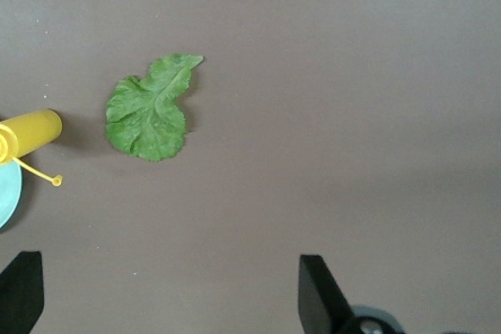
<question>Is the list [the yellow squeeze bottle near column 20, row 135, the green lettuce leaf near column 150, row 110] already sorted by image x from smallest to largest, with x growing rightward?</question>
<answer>yes</answer>
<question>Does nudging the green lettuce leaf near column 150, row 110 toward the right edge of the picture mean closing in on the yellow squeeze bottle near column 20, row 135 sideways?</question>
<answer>no</answer>
